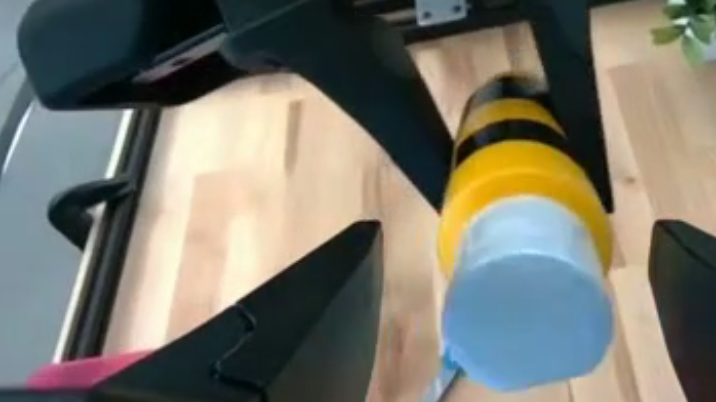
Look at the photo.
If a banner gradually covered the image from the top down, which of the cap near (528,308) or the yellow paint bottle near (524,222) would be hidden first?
the yellow paint bottle

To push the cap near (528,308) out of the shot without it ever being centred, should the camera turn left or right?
left

